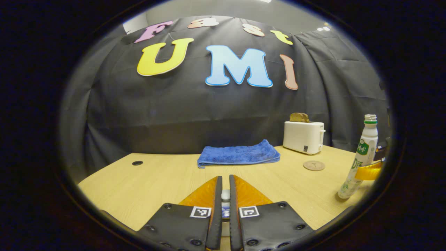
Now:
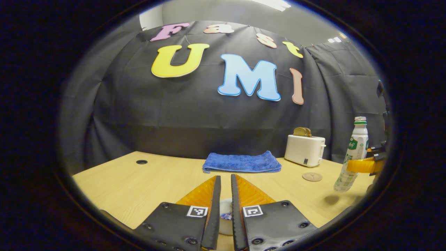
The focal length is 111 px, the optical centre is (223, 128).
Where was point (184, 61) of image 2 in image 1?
[168, 57]
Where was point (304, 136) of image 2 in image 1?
[302, 122]
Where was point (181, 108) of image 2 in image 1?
[170, 103]
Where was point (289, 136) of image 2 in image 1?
[285, 122]
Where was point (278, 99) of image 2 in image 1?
[271, 85]
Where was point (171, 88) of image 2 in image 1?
[159, 85]
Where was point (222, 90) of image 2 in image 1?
[210, 81]
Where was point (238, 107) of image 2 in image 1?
[228, 96]
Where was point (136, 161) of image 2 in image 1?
[132, 163]
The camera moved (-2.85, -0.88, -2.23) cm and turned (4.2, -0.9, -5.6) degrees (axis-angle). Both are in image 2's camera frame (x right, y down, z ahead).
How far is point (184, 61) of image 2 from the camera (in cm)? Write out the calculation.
In image 1: (168, 57)
Lens distortion: too large to triangulate
Estimated depth ≈ 52.7 cm
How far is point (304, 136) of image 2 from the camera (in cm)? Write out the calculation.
In image 1: (302, 122)
Lens distortion: too large to triangulate
Estimated depth ≈ 49.3 cm
